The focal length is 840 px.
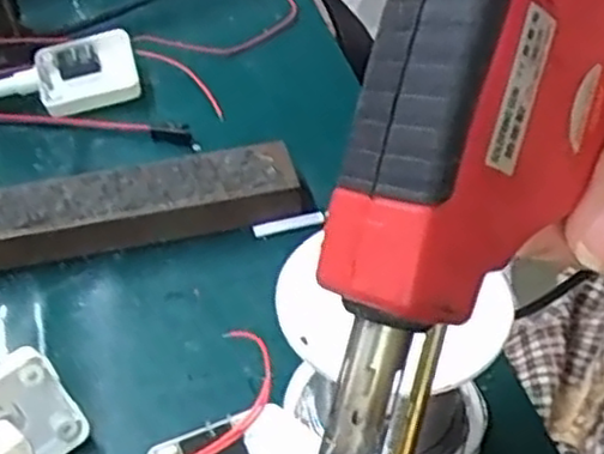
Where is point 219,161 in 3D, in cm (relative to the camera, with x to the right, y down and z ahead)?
(-3.4, -2.8, 35.1)

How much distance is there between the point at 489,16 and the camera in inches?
6.26

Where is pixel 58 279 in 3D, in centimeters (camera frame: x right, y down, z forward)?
(-9.8, 2.1, 33.3)

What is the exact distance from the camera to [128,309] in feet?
1.062

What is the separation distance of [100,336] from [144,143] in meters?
0.109

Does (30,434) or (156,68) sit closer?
(30,434)

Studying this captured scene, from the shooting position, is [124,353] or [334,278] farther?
[124,353]

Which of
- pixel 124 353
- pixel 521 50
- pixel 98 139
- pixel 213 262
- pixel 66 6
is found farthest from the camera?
pixel 66 6

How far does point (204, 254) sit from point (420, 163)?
19.5 cm

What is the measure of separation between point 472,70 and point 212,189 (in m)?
0.193

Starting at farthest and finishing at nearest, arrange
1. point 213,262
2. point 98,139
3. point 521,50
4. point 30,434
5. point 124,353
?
point 98,139
point 213,262
point 124,353
point 30,434
point 521,50

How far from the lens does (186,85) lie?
414mm

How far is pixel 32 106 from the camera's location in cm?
40.1

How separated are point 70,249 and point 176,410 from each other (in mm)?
87

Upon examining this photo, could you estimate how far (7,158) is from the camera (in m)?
0.388

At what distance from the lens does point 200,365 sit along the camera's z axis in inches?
11.87

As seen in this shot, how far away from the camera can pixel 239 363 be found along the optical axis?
0.989 feet

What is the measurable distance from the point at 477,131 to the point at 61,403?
17.8 cm

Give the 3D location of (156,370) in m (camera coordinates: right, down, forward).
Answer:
(-0.053, 0.053, 0.302)

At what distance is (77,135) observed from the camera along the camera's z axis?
395 mm

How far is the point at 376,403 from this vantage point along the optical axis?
172mm

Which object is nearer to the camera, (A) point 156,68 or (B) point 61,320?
(B) point 61,320

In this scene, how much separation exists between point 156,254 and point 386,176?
194mm
